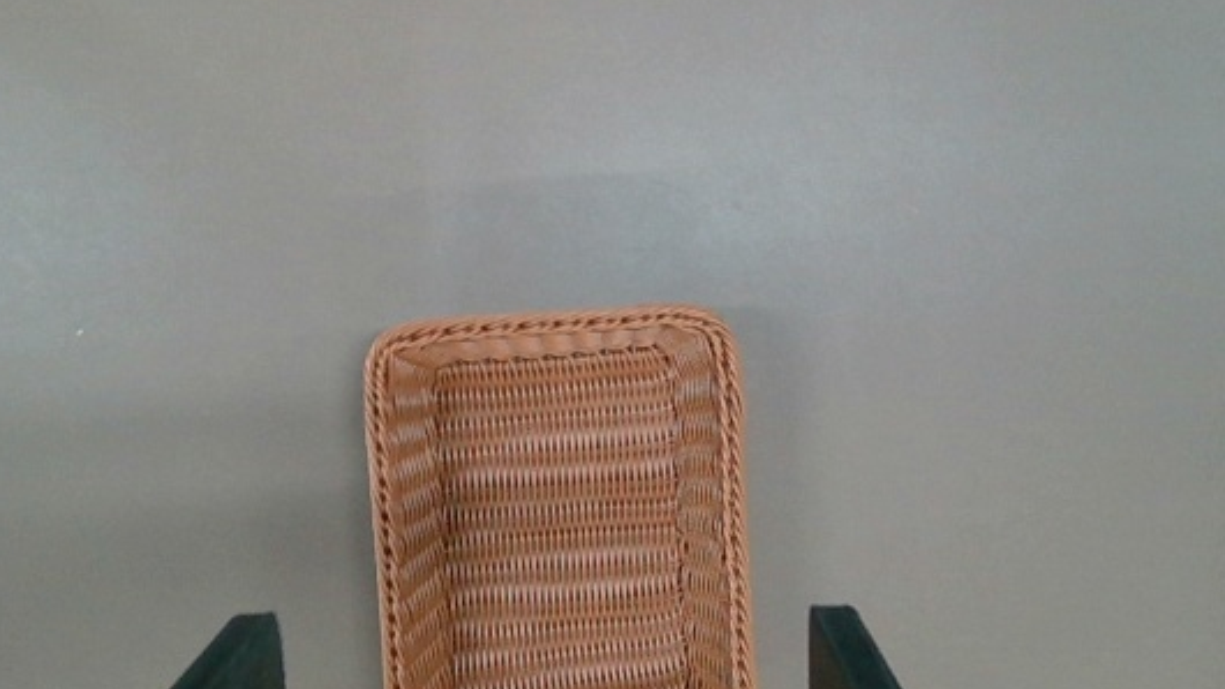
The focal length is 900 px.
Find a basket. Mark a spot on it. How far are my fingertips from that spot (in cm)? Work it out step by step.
Where the fingertips would meet: at (547, 625), depth ≈ 16.4 cm
Basket: at (558, 468), depth ≈ 64.5 cm
Forward = object depth − fingertip depth = 64.5 − 16.4 = 48.1 cm
Right of the fingertips ≈ -2.4 cm
Down from the fingertips ≈ 6.2 cm
Distance = √(forward² + right² + down²) = √(48.1² + (-2.4)² + 6.2²) = 48.6 cm
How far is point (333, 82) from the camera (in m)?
0.64
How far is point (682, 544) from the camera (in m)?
0.65
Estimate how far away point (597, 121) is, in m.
0.64
